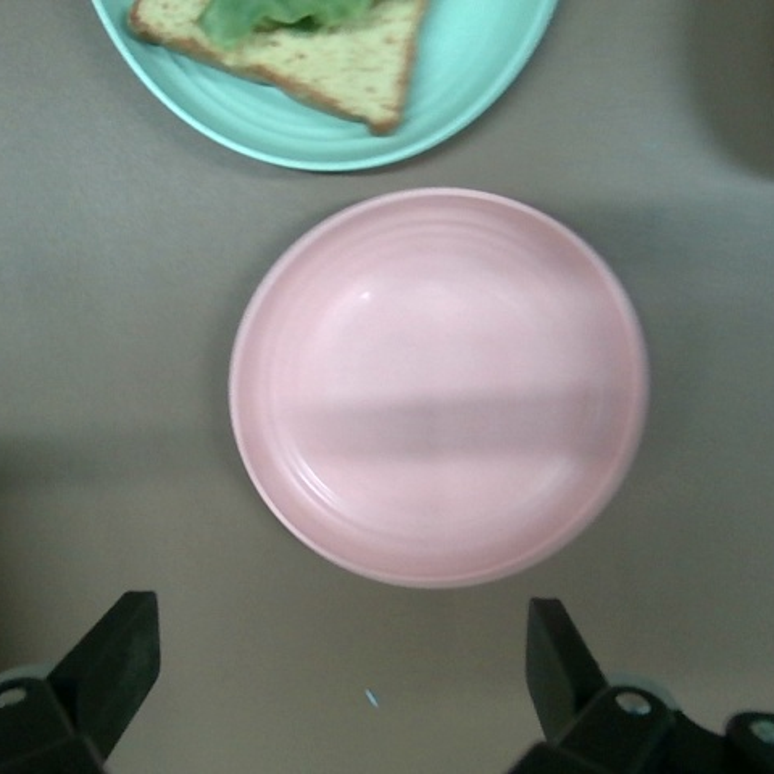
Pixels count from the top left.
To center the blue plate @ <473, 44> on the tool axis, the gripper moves 0.049 m right and 0.206 m up.
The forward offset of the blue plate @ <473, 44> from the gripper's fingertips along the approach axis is 0.127 m.
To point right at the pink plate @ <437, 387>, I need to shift 0.038 m right and 0.051 m up.
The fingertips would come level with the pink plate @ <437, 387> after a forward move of 0.164 m.
